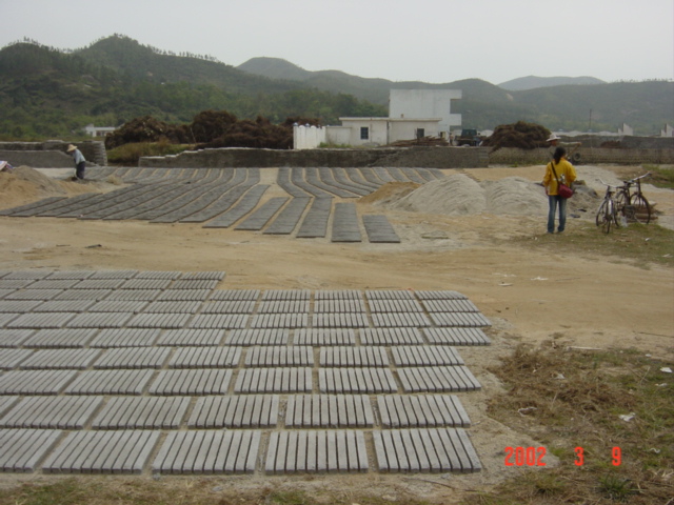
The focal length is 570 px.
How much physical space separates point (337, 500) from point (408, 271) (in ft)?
14.6

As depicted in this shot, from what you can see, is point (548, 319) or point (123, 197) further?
point (123, 197)

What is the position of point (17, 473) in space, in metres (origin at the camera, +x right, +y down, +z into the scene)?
(-1.55, 1.07, 2.77)

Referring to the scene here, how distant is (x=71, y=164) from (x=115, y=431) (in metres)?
18.1

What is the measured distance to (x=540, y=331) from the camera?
4.71m

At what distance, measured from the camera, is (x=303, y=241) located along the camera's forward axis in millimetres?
8430

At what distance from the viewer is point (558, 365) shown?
400 cm

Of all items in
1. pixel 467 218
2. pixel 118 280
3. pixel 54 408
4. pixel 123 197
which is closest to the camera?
pixel 54 408

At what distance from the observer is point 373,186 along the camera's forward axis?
1471 centimetres

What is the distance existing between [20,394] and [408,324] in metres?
2.86

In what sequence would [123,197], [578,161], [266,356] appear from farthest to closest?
[578,161] > [123,197] > [266,356]

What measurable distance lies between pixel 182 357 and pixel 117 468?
4.57 feet

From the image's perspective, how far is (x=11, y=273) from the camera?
6406 mm

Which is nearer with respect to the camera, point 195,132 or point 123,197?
point 123,197

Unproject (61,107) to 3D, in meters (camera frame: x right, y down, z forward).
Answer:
(-27.31, -14.36, 56.69)

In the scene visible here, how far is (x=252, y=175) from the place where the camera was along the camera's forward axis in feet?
58.3

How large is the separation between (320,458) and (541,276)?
446 cm

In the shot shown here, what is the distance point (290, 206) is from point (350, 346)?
748 centimetres

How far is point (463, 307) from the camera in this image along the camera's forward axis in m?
5.23

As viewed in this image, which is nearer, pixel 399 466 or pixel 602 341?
pixel 399 466

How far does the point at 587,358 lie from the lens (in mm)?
4141

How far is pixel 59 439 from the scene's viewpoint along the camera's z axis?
3.05 m

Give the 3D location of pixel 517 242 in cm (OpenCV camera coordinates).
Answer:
(266, -15, 841)
